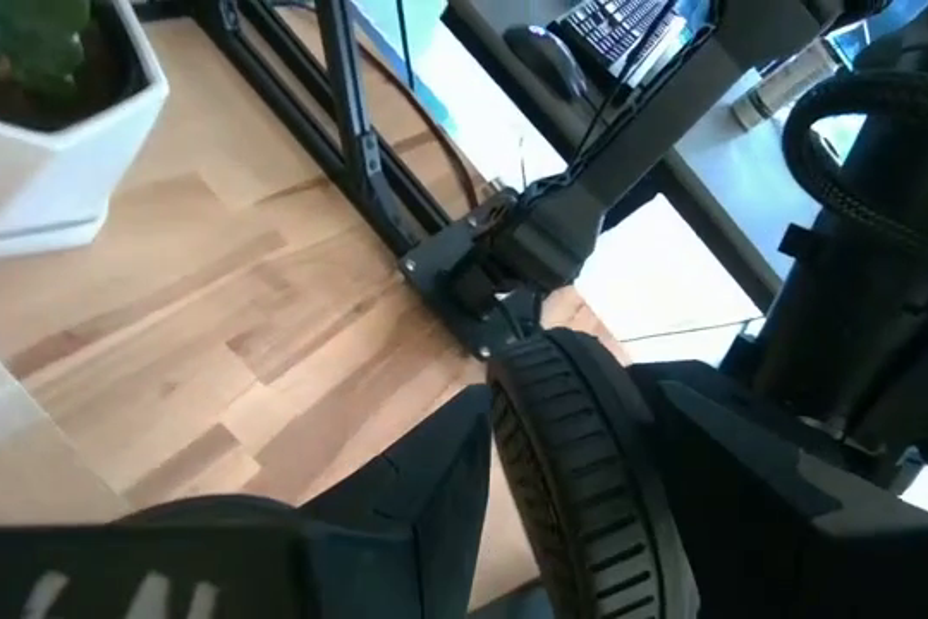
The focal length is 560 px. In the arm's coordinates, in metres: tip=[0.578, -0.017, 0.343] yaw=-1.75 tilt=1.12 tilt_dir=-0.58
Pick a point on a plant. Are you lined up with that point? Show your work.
Plant: pixel (38, 104)
Where the gripper would land if lowered straight down: (580, 405)
Gap right in the picture ~ -0.157 m
Gap up in the picture ~ 0.192 m
Picture right, in the arm's axes = (cos(yaw), sin(yaw)) = (cos(-1.75), sin(-1.75)) = (-0.178, -0.984)
Picture up, in the arm's axes = (-sin(yaw), cos(yaw)) = (0.984, -0.178)
Move = gap right * picture right + gap up * picture up = -0.157 * (-0.178, -0.984) + 0.192 * (0.984, -0.178) = (0.217, 0.120) m
Target = tip + move = (0.578, -0.017) + (0.217, 0.120) = (0.795, 0.103) m
Length of the move = sqrt(0.217**2 + 0.120**2) = 0.248 m
Lined up (within 0.02 m)? 0.248 >= 0.02, so no
